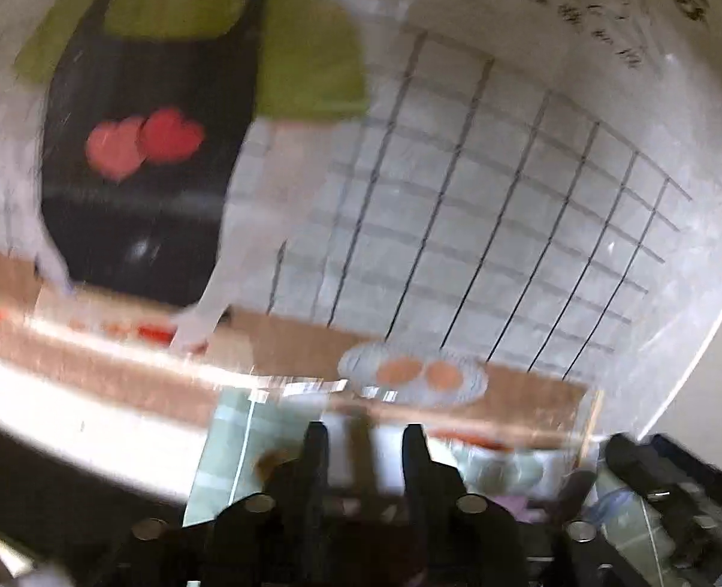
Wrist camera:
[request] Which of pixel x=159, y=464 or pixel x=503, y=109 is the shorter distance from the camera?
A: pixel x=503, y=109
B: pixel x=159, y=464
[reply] A: pixel x=503, y=109
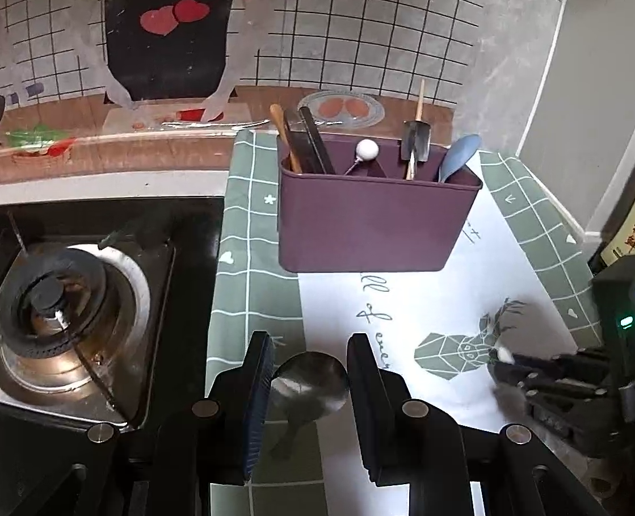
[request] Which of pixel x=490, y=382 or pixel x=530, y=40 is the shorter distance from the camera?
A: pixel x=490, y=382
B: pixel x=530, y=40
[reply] A: pixel x=490, y=382
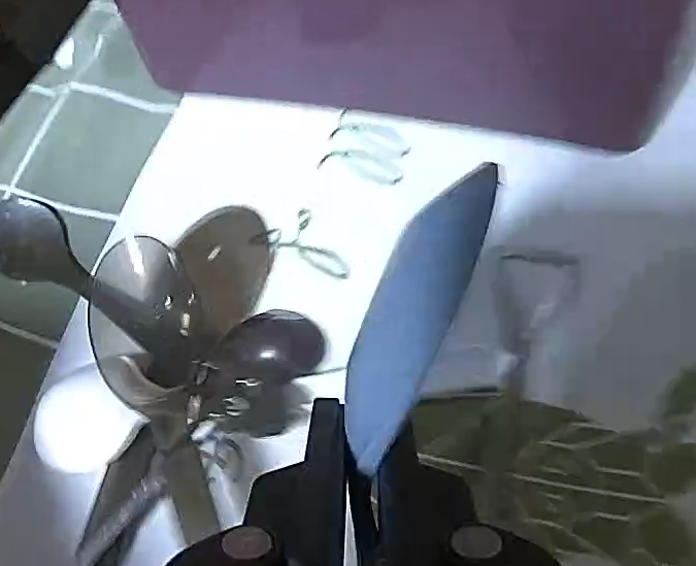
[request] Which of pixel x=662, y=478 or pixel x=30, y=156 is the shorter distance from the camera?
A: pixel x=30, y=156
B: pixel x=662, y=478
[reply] B: pixel x=662, y=478
